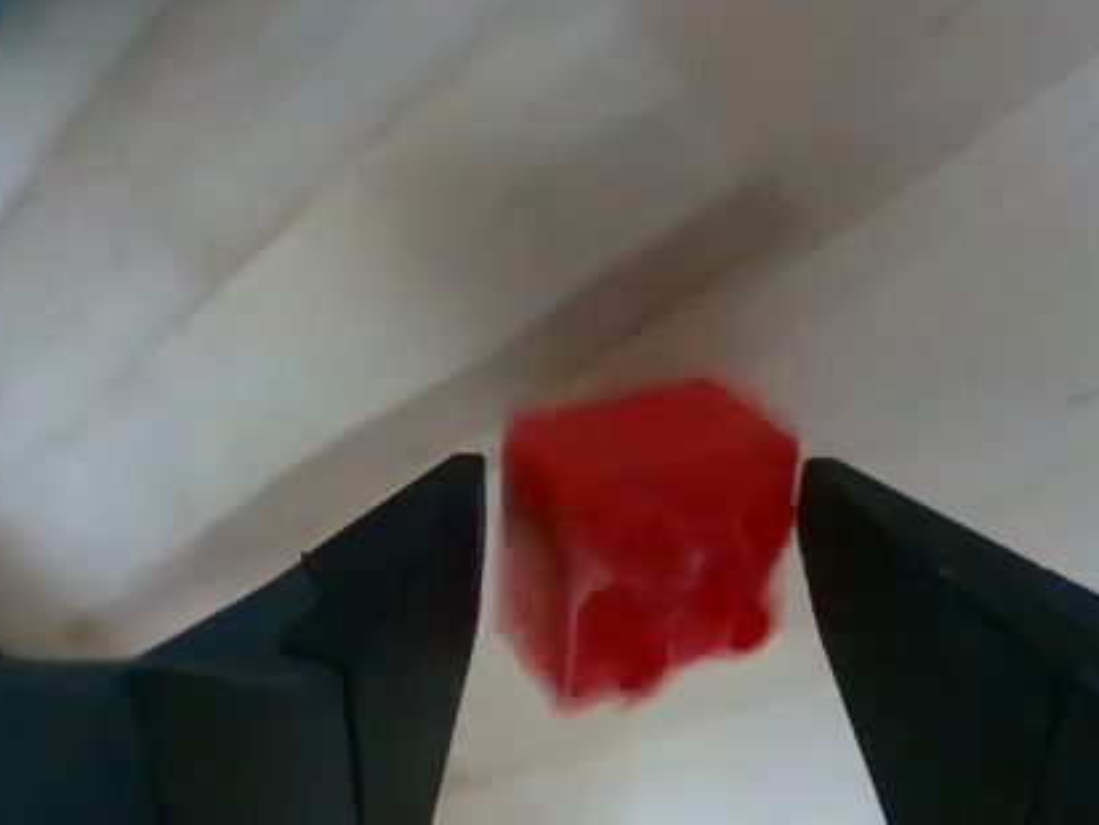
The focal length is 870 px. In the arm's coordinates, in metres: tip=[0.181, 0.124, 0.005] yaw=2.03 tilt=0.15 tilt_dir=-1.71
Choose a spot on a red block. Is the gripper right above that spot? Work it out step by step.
Red block: pixel (647, 541)
Where the gripper would land: (643, 505)
Gap right in the picture ≈ 0.001 m
Gap up in the picture ≈ 0.000 m
Picture right, in the arm's axes = (cos(yaw), sin(yaw)) = (cos(2.03), sin(2.03)) = (-0.443, 0.896)
Picture up, in the arm's axes = (-sin(yaw), cos(yaw)) = (-0.896, -0.443)
Move = gap right × picture right + gap up × picture up = 0.001 × (-0.443, 0.896) + 0.000 × (-0.896, -0.443) = (0.000, 0.001) m
Goal = tip + move = (0.181, 0.124) + (0.000, 0.001) = (0.181, 0.125) m
Distance to move = √(0.000² + 0.001²) = 0.001 m
Lined up (within 0.02 m)? 0.001 < 0.02, so yes
